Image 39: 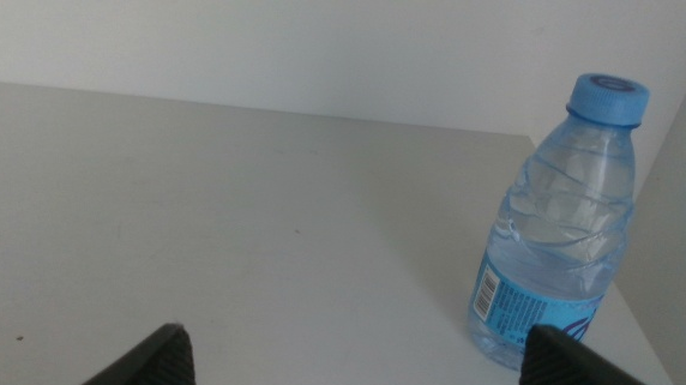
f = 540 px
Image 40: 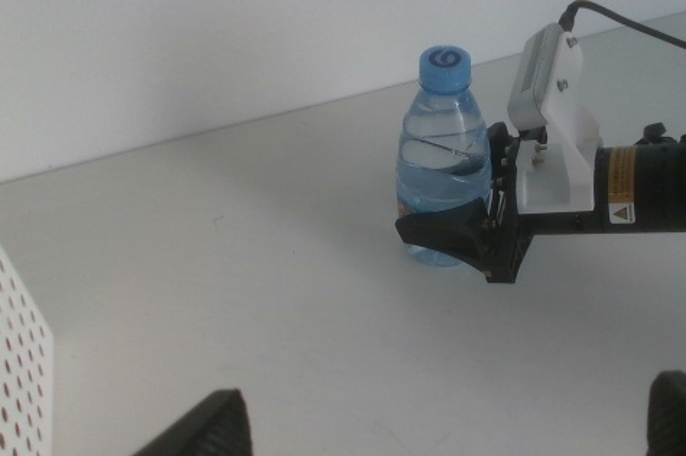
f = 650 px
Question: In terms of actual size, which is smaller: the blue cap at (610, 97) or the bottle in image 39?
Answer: The blue cap

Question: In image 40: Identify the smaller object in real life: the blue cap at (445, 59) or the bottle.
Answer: The blue cap

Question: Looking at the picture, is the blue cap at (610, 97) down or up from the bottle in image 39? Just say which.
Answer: Up

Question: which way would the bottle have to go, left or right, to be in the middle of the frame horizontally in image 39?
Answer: Left

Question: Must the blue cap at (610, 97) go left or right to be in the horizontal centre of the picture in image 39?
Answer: Left

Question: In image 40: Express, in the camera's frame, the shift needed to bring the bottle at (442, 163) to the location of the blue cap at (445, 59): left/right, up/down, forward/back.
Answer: Right by 0.1cm / up by 5.7cm / back by 2.5cm

